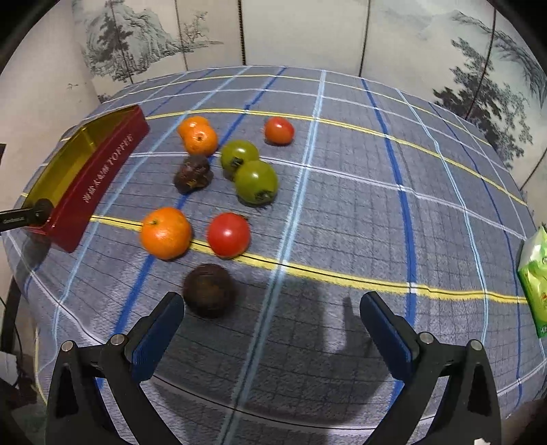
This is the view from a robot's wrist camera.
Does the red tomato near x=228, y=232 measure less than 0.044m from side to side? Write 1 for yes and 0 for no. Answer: 1
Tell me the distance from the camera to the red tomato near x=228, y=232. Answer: 0.137m
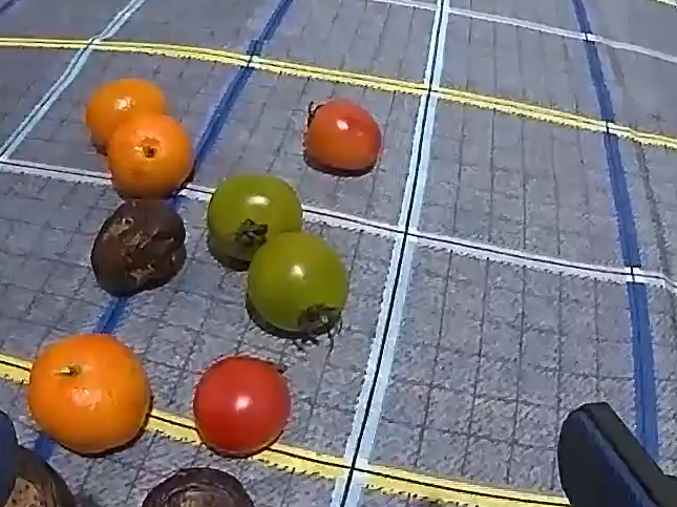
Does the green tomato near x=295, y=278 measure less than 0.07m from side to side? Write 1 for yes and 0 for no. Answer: 1
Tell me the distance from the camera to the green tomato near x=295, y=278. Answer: 0.221m
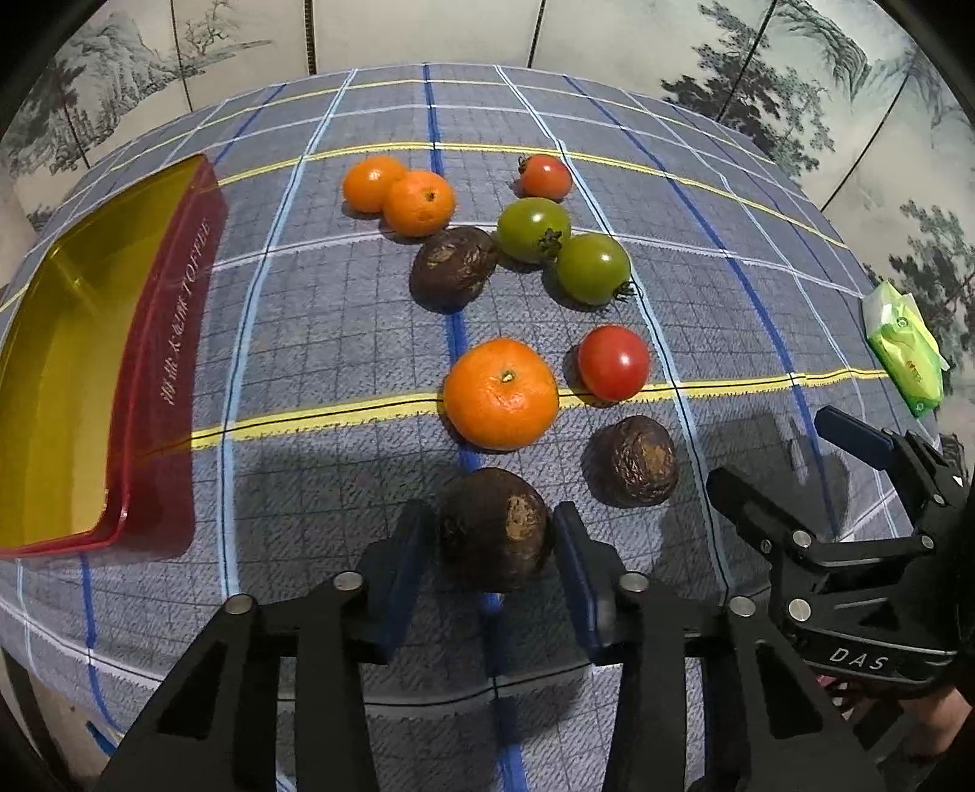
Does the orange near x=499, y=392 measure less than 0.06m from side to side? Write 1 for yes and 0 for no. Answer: 1
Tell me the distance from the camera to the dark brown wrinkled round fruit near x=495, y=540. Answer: 0.102m
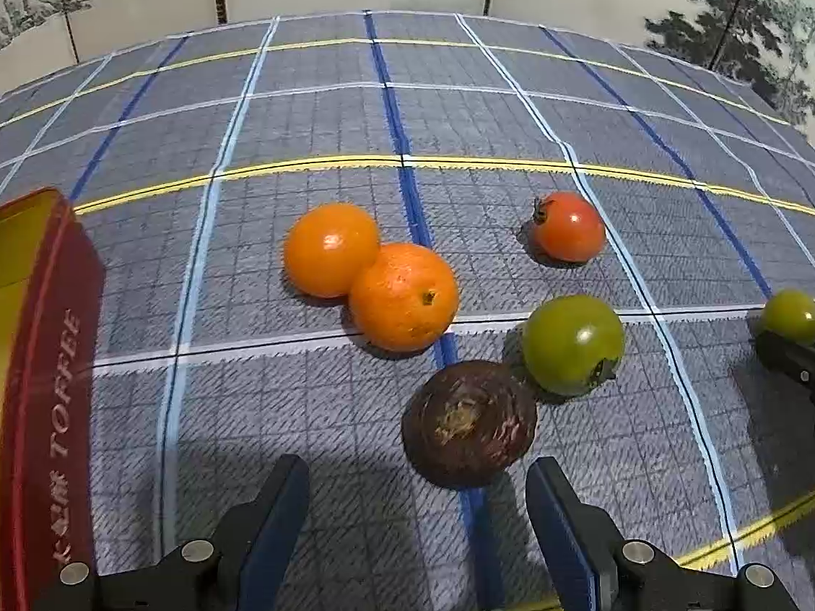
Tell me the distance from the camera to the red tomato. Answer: 0.178m
